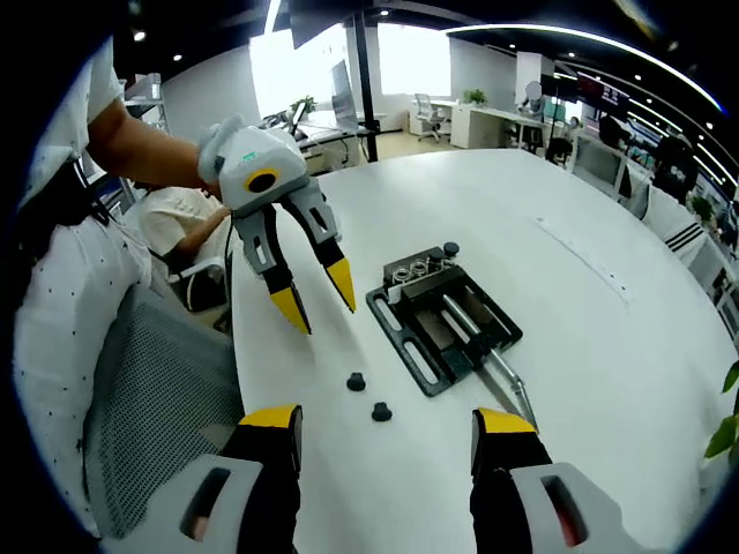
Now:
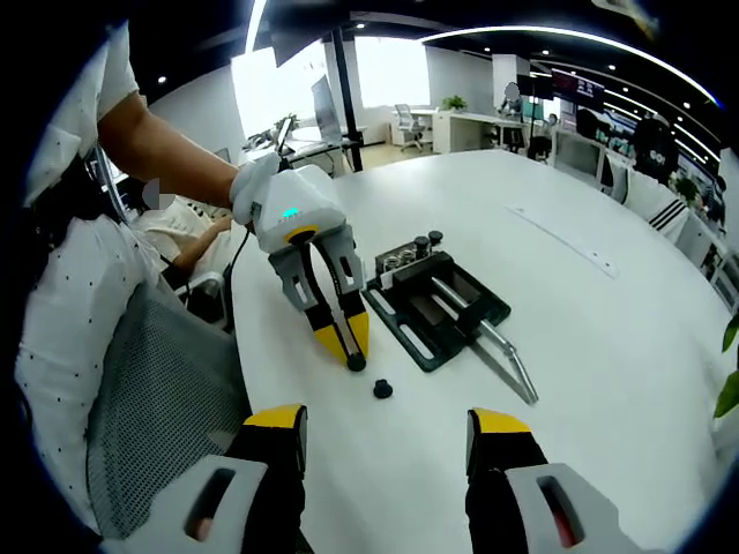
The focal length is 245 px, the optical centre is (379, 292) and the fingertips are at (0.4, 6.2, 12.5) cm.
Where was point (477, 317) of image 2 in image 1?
[487, 344]
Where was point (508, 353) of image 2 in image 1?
[516, 387]
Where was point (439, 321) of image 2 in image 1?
[447, 345]
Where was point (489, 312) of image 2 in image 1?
[500, 340]
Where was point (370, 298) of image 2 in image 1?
[375, 309]
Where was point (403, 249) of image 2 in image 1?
[415, 261]
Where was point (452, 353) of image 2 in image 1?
[457, 378]
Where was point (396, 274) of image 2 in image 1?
[405, 288]
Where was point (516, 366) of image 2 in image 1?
[522, 400]
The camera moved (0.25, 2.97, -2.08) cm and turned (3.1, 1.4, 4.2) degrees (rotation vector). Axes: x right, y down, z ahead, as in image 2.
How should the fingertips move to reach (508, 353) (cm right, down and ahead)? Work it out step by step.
Same point in image 1: (516, 387)
Lens distortion: too large to triangulate
Depth ≈ 20.8 cm
Right of the camera ≈ 12.4 cm
Down from the camera ≈ 6.0 cm
Offset = (right, down, depth) - fingertips = (12.4, 6.0, 20.8) - (0.4, 6.2, 12.5) = (12.0, -0.2, 8.3) cm
If I closed now, would that point be between the fingertips? no
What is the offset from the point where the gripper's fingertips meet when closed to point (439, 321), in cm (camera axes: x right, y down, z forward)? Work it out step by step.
Same point in image 1: (447, 345)
Lens distortion: small
With the camera's turn undone = (447, 345) rotated by (-3.1, -1.4, -4.2) degrees = (446, 354)
Shift in y = 354 - 321 = 33 px
Pixels from centre = 354 - 292 = 62 px
Depth = (focal length · move down - pixels from centre · move ahead) / shift = (245 · 2.97 - 62 · (-2.08)) / 33 = (727.65 - (-128.96)) / 33 = 856.61 / 33 = 26.0 cm
Right of the camera ≈ 6.5 cm
Down from the camera ≈ 3.2 cm
Offset = (right, down, depth) - fingertips = (6.5, 3.2, 26.0) - (0.4, 6.2, 12.5) = (6.1, -3.0, 13.5) cm
If I closed now, would that point be between the fingertips? no
